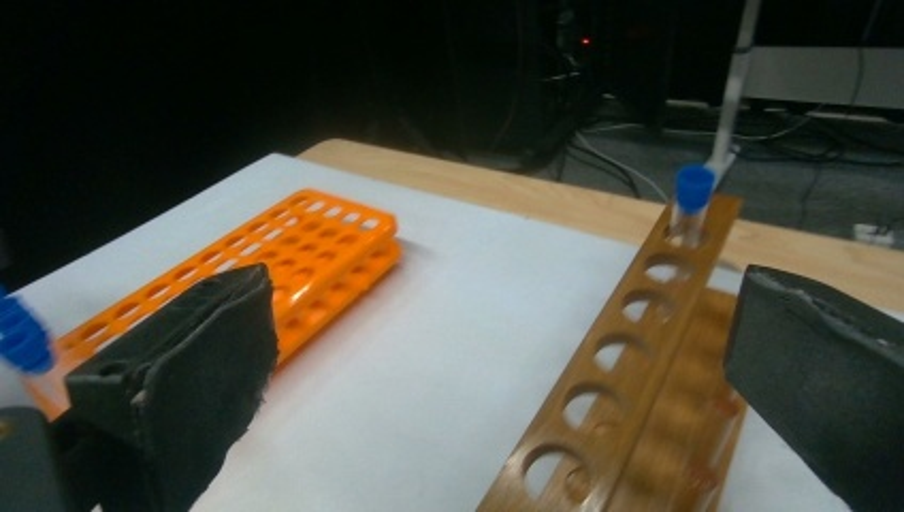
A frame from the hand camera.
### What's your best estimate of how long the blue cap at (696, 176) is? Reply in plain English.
Roughly 2.3 cm at its longest.

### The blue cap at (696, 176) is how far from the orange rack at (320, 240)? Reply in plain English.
Close to 26.2 cm.

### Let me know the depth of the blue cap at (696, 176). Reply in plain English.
Looks like 21.3 cm.

